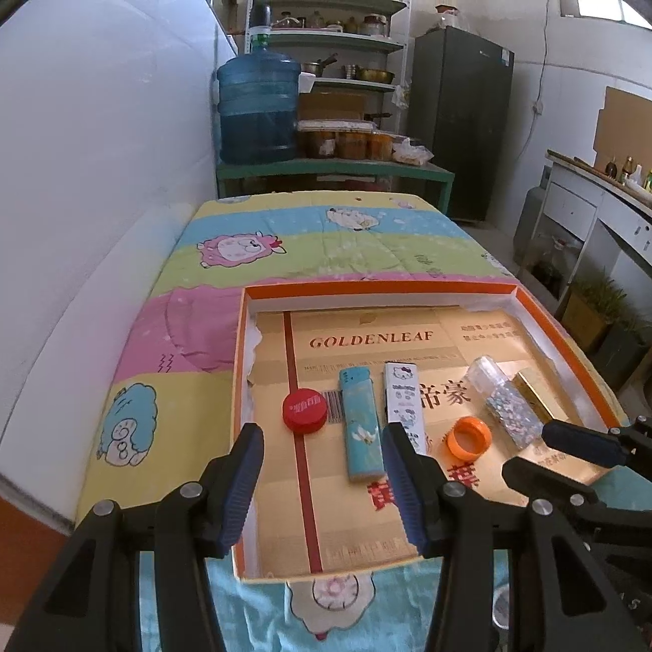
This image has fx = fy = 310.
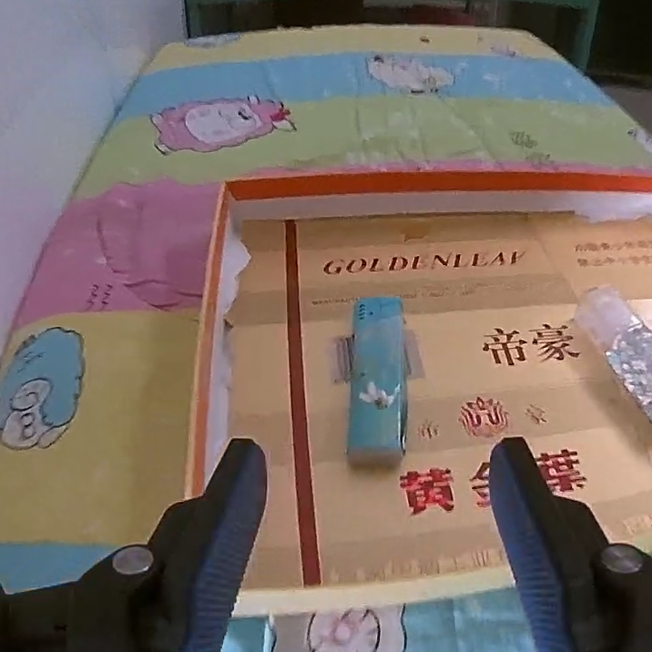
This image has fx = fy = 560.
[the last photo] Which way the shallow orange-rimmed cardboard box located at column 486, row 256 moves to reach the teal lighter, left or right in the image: left.
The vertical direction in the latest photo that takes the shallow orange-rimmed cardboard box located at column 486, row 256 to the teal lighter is down.
